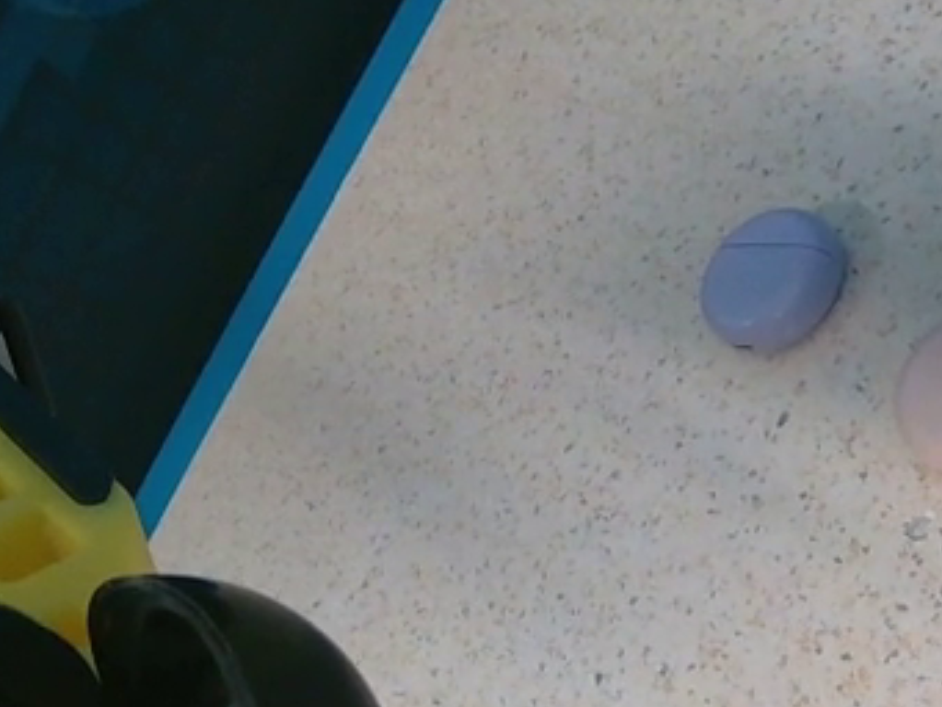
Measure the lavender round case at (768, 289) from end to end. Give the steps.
Actual size ~ 4.9 cm
Edge pixels: (740, 347), (808, 211)
Apparent size = sqrt((808 - 740)**2 + (347 - 211)**2) = 152 px
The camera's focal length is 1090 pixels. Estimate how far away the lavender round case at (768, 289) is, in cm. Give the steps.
Depth = focal length * actual size / apparent size = 1090 * 4.9 / 152 = 35.1 cm
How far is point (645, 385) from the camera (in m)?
0.404
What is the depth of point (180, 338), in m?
0.724
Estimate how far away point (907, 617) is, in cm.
29.5
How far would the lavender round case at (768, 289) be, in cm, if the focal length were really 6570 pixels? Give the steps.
Depth = focal length * actual size / apparent size = 6570 * 4.9 / 152 = 211.8 cm
